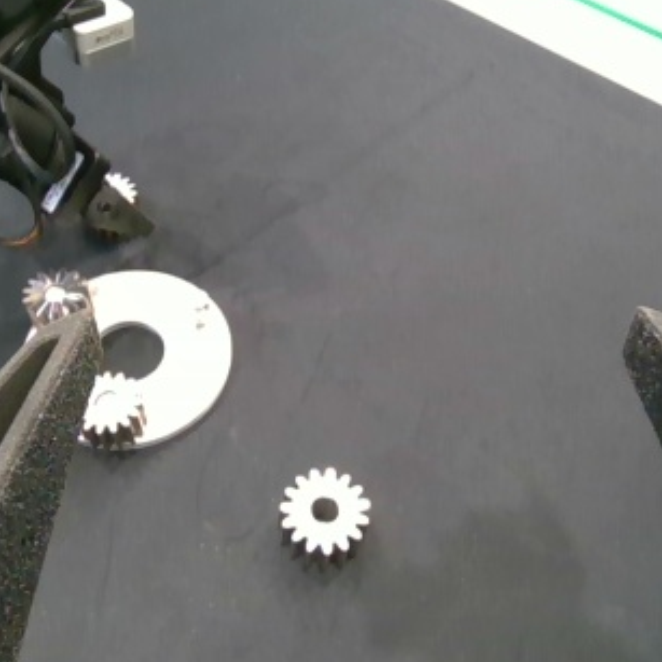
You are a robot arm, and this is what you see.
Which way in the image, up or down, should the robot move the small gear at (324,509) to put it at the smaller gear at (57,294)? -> Up.
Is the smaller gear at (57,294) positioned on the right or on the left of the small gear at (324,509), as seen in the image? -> Left.
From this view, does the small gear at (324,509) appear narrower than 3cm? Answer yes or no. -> No.
